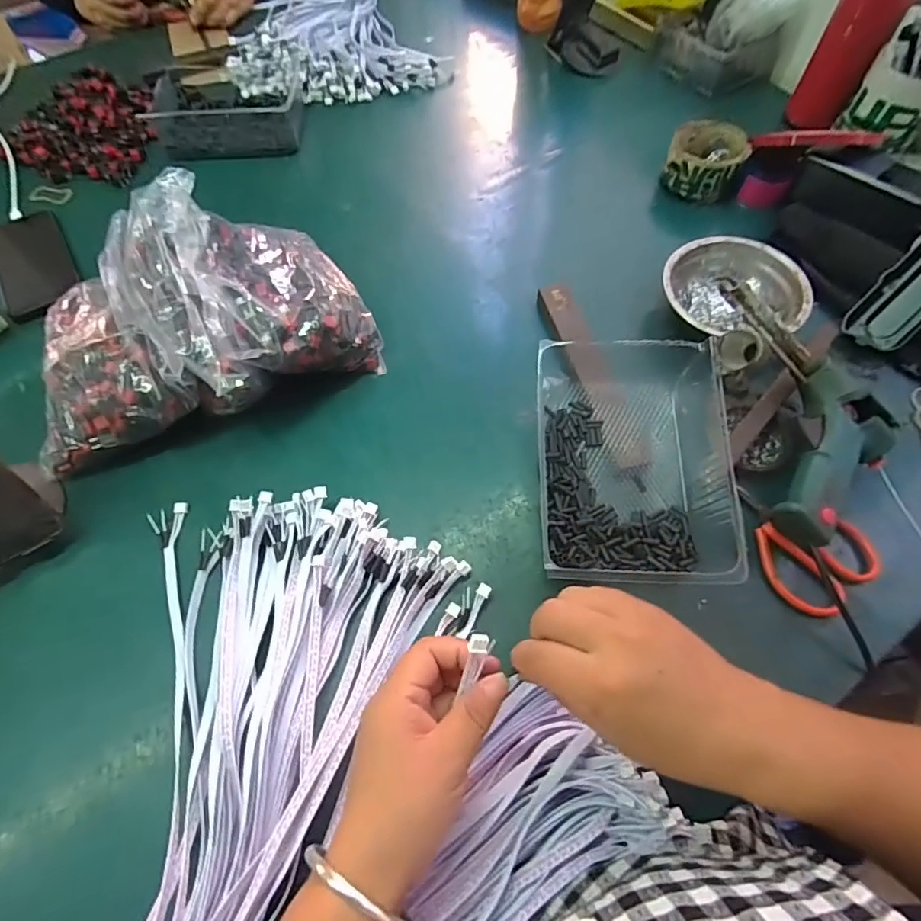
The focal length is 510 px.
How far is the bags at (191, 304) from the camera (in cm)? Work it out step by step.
Opposite edges: (38, 456), (382, 341)
True size ~ 31.1 cm
Apparent size = sqrt((382 - 38)**2 + (456 - 341)**2) = 363 px
Distance = focal length * true size / apparent size = 510 * 31.1 / 363 = 43.7 cm
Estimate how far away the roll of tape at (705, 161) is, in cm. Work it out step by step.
Opposite edges: (666, 156), (750, 155)
True size ~ 9.6 cm
Apparent size = sqrt((750 - 666)**2 + (156 - 155)**2) = 84 px
Distance = focal length * true size / apparent size = 510 * 9.6 / 84 = 58.3 cm
